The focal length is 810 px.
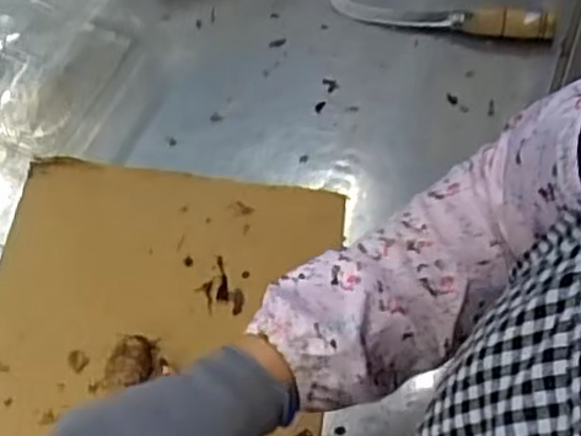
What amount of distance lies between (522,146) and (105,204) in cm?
38.7

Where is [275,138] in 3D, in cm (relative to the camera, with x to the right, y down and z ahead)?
(-1.3, -7.0, 70.9)

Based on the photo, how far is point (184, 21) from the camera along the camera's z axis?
0.773 metres

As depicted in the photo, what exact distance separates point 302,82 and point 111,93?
173 mm

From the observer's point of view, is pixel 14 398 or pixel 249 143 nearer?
pixel 14 398

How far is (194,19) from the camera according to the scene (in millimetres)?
775

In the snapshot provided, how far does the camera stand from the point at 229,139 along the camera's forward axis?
70.8 centimetres

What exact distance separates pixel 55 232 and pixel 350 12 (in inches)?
13.41

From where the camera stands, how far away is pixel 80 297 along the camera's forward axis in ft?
2.081

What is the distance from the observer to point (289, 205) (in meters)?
0.673

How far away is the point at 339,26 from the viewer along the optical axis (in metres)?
0.764

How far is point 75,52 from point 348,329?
461mm

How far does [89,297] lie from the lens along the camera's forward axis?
633mm

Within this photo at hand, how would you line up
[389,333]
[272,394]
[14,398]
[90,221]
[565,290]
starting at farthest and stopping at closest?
[90,221], [14,398], [389,333], [272,394], [565,290]

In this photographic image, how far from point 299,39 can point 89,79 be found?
0.196 metres

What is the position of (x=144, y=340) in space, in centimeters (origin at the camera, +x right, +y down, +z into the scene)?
(-10.6, 8.9, 58.5)

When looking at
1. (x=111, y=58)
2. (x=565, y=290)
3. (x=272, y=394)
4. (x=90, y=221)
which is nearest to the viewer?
(x=565, y=290)

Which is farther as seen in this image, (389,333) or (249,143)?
(249,143)

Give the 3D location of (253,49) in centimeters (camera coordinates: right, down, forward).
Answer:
(-3.4, -15.7, 75.6)

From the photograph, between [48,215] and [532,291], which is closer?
[532,291]

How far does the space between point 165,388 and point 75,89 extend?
430 millimetres

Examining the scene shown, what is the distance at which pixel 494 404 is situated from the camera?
0.308 metres

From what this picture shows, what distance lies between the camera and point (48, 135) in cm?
70.5
